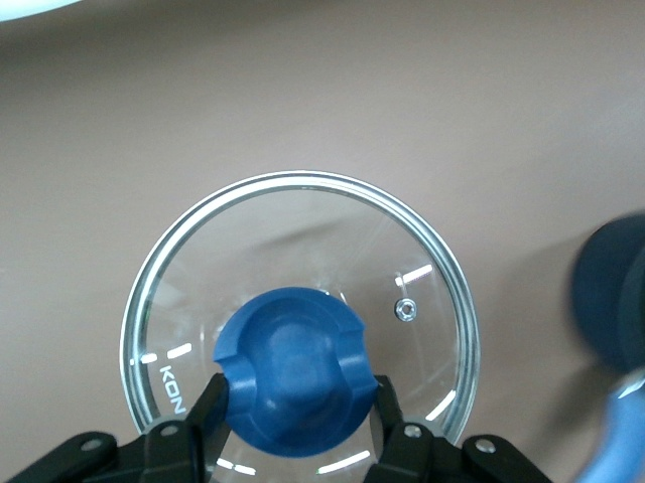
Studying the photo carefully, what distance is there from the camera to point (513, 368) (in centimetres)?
35.1

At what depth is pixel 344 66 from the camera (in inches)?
13.77

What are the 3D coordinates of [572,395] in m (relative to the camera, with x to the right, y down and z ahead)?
(0.224, 0.136, 0.351)

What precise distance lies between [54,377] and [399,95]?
1.328 feet

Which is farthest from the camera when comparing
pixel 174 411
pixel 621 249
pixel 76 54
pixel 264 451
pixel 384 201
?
pixel 76 54

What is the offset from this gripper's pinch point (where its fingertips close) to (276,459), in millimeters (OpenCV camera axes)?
(-15, 49, 37)

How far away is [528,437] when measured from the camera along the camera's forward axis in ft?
1.15

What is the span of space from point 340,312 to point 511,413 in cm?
29.3

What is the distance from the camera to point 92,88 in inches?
13.79

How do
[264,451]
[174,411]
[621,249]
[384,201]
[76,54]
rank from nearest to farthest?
[264,451] < [384,201] < [174,411] < [621,249] < [76,54]

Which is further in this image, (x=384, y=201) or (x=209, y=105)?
(x=209, y=105)

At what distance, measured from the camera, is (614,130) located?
0.35 m

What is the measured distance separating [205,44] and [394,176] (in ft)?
0.68

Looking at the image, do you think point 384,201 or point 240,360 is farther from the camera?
point 384,201

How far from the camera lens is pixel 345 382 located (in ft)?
0.46

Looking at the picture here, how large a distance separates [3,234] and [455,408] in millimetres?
401

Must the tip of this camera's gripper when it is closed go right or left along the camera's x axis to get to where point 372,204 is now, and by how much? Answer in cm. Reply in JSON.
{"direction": "right", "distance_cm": 3.2}

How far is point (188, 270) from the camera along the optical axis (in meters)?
0.22

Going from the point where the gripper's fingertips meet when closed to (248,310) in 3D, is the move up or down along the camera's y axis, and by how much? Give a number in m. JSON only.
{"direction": "up", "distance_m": 0.038}

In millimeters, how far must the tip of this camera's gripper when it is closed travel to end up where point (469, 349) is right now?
81

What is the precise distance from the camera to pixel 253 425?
13.9 centimetres

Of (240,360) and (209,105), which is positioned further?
(209,105)

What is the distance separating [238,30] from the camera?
1.147ft

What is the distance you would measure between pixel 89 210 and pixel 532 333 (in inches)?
16.41

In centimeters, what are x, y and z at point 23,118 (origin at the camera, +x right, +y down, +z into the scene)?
(-27.3, -11.6, 35.1)

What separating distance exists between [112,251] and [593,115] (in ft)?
1.48

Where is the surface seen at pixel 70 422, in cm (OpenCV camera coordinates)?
(-23.3, 16.1, 35.3)
